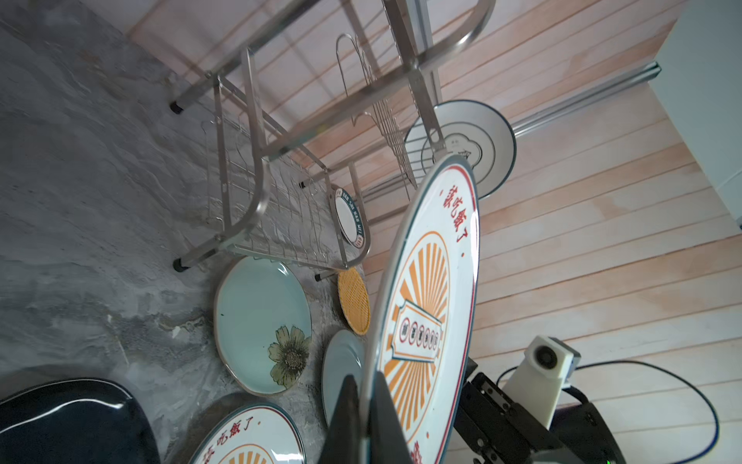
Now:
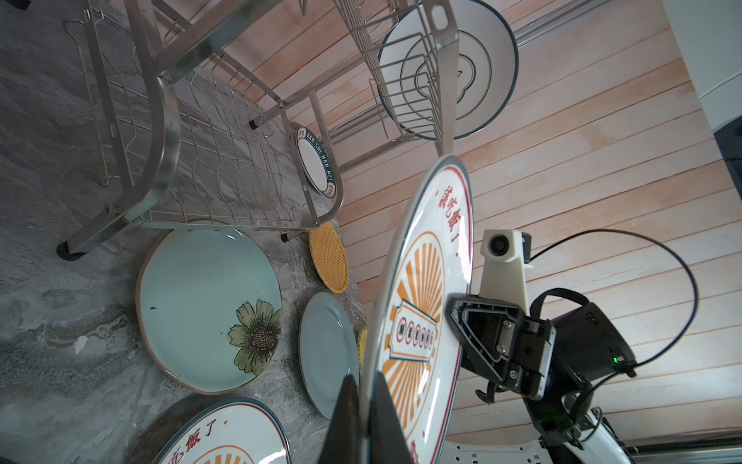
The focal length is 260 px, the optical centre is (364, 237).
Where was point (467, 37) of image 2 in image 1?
[475, 128]
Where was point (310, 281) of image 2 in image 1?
[335, 319]
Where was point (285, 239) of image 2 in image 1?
[318, 279]
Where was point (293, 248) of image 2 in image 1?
[324, 287]
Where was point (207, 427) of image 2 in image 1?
[246, 421]
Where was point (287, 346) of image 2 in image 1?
[312, 373]
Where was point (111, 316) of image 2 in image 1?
[195, 316]
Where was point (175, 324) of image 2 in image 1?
[234, 331]
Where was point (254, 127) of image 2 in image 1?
[303, 186]
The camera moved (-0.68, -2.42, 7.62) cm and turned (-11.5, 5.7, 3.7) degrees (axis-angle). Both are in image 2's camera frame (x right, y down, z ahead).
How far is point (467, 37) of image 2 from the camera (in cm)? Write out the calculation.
Same point in image 1: (475, 128)
Lens distortion: small, but non-square pixels can throw off triangulation
Depth ~ 36.9 cm
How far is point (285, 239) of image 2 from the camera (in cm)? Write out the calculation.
Same point in image 1: (318, 279)
Lens distortion: small
With the camera's turn undone = (318, 279) rotated by (11.5, -5.7, -3.7) degrees = (293, 231)
Disparity in x = 293 - 285 = 8 px, too small to triangulate
Depth ~ 49.8 cm
